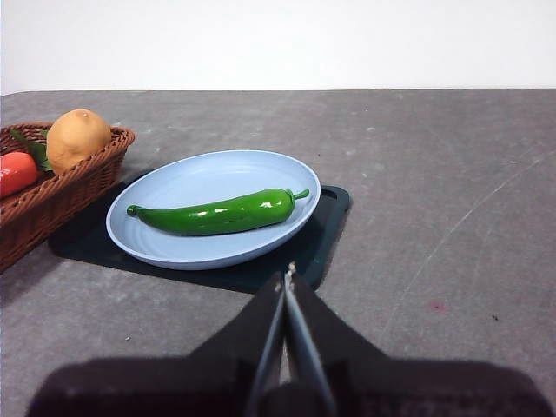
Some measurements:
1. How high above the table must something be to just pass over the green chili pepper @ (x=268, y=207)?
3.8 cm
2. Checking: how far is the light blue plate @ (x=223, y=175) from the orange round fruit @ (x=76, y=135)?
15.1 cm
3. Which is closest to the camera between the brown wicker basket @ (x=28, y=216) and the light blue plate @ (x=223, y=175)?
the brown wicker basket
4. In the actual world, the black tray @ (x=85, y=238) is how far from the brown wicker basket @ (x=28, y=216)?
5.3 cm
